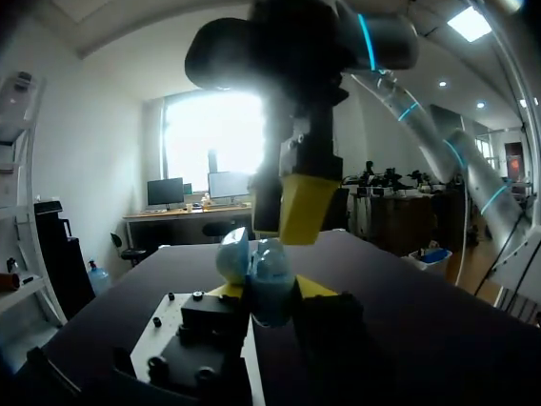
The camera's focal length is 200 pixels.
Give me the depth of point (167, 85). 2.15 metres.
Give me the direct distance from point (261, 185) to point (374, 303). 0.25 metres.
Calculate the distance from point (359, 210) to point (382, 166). 0.92 metres.
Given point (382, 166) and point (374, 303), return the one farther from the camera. Point (382, 166).
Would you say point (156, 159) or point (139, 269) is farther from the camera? Point (156, 159).
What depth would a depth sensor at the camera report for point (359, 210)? 2.18 metres.
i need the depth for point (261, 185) 0.16 metres.
